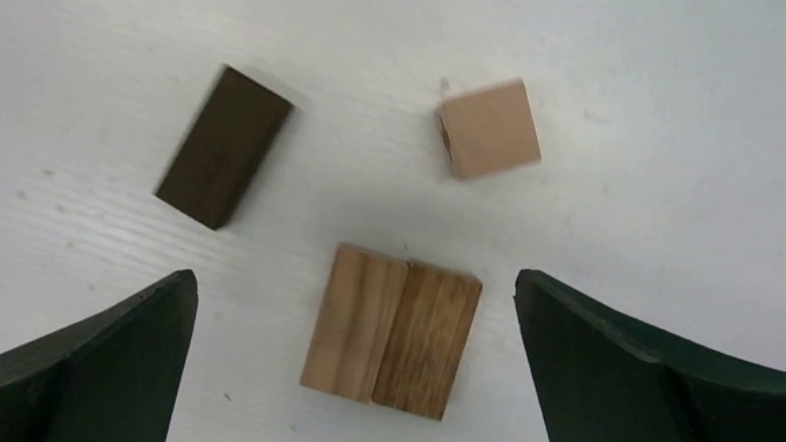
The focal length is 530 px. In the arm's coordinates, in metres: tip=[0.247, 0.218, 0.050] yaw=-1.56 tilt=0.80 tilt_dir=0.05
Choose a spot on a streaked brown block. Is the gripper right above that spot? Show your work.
Streaked brown block: at (367, 280)
Spot straight below the gripper: (368, 236)
Gap right in the image ≈ 0.000 m
Gap up in the image ≈ -0.016 m
Image right, in the arm's axes = (cos(yaw), sin(yaw)) = (cos(-1.56), sin(-1.56)) = (0.011, -1.000)
Image up, in the arm's axes = (-sin(yaw), cos(yaw)) = (1.000, 0.011)
Move = gap right * image right + gap up * image up = 0.000 * (0.011, -1.000) + (-0.016) * (1.000, 0.011) = (-0.016, 0.000) m
New position = tip + move = (0.247, 0.218) + (-0.016, 0.000) = (0.231, 0.218) m
Length of the move = sqrt((-0.016)^2 + 0.000^2) = 0.016 m
Lined up (within 0.02 m)? 0.016 < 0.02, so yes
